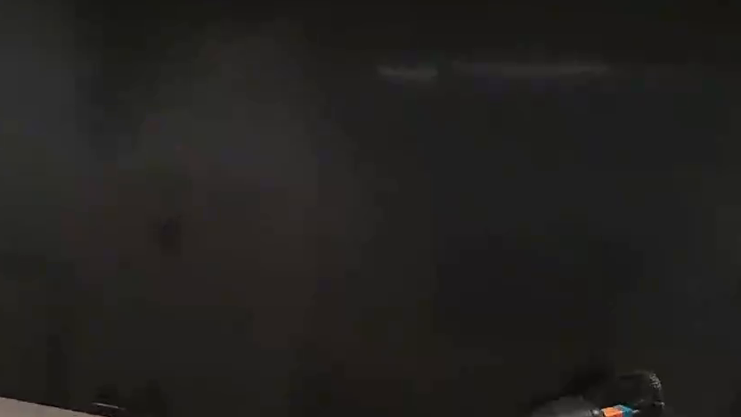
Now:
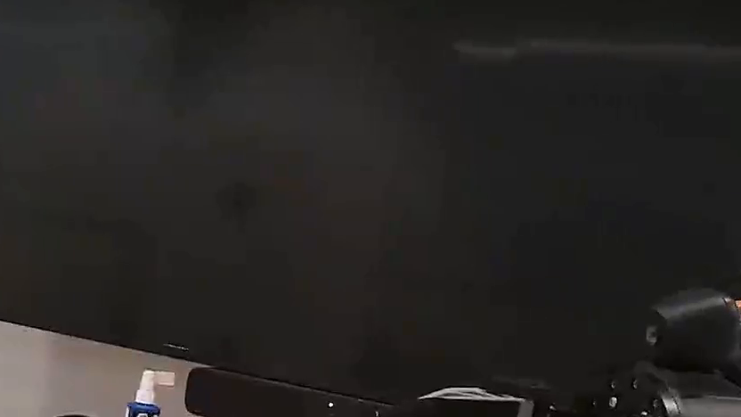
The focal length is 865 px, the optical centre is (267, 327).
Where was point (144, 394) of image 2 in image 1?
out of view
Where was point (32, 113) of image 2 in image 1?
out of view
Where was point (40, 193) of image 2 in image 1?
out of view
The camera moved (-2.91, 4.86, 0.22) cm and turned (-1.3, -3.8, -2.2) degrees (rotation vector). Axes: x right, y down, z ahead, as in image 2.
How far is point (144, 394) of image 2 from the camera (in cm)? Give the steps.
Same point in image 1: out of view, so can't triangulate
Estimated depth ≈ 128.0 cm
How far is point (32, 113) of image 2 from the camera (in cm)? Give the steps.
Same point in image 1: out of view, so can't triangulate
Estimated depth ≈ 145.8 cm
